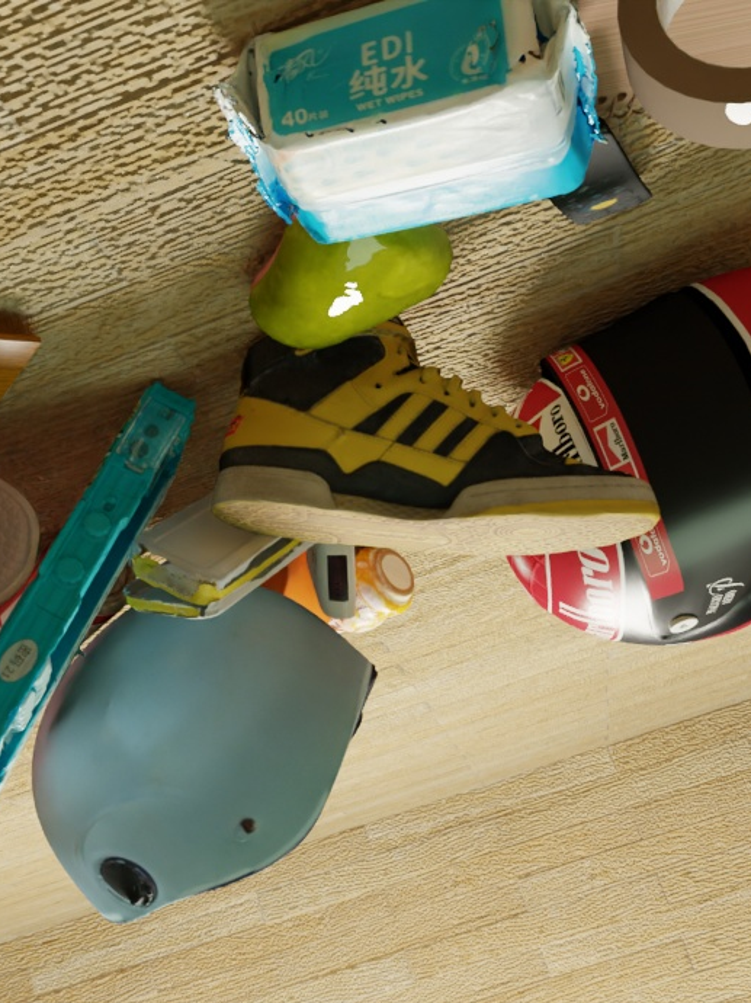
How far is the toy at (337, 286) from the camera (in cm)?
65.2
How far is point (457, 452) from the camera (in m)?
0.690
